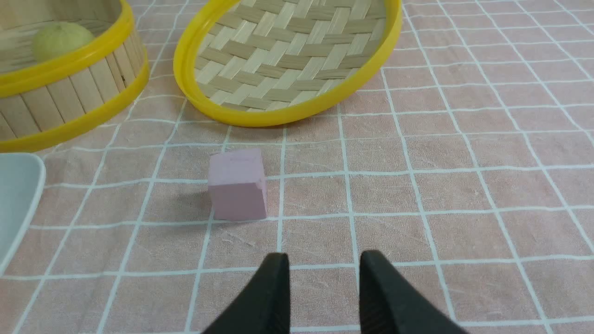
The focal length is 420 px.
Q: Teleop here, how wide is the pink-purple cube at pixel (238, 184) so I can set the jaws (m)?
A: about 0.037 metres
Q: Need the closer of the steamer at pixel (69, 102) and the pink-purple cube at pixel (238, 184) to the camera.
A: the pink-purple cube
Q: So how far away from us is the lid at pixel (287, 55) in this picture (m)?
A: about 0.412 metres
